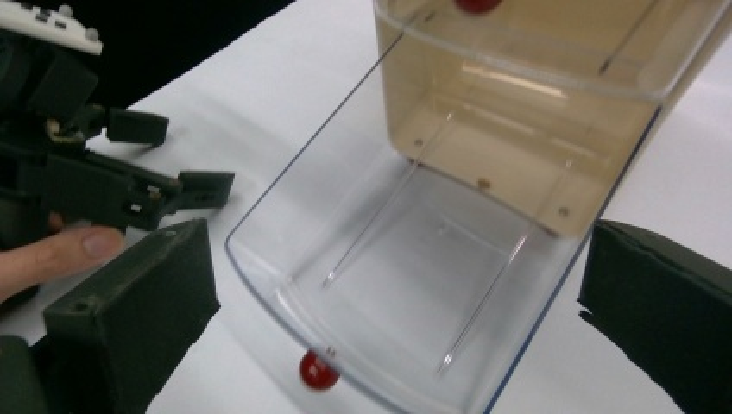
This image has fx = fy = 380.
- Width of the small red ball at column 318, row 375 please. Give it in cm.
- 1.5 cm
